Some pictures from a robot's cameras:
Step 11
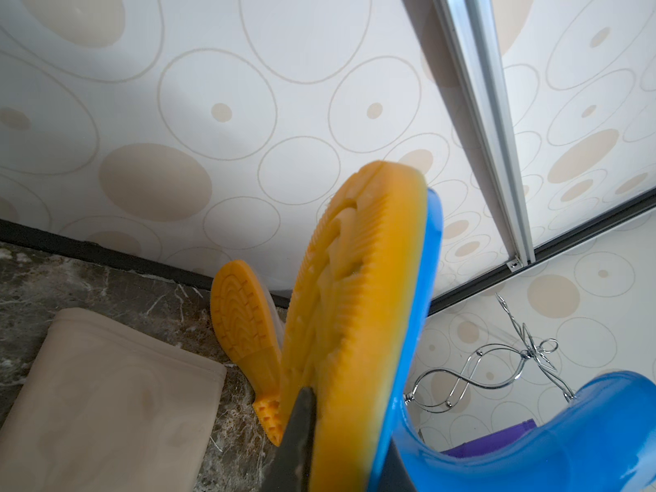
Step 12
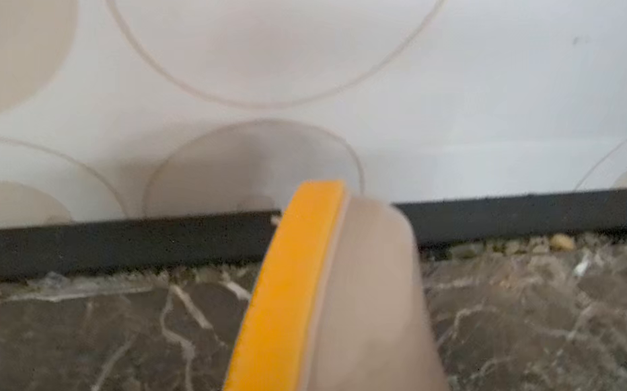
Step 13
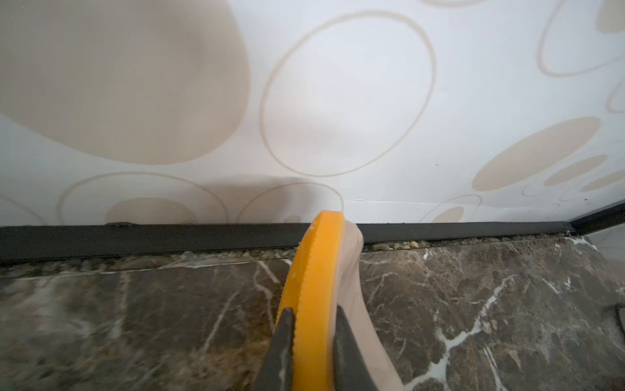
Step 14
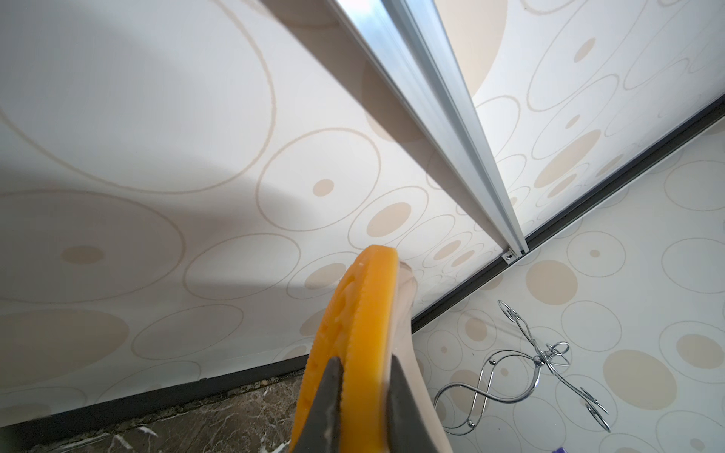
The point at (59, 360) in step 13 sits 10.6 cm from the camera.
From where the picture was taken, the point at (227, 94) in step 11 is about 25.4 cm away.
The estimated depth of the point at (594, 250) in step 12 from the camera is 22.0 cm.
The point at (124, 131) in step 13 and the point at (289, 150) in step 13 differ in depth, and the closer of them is the point at (124, 131) in step 13.
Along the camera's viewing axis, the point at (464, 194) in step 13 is 26.1 cm out.
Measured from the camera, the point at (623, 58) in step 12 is 19.0 cm away.
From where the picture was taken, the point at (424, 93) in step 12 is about 18.1 cm away.
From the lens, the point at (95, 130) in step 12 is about 15.7 cm away.
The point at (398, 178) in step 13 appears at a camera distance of 20.3 cm.
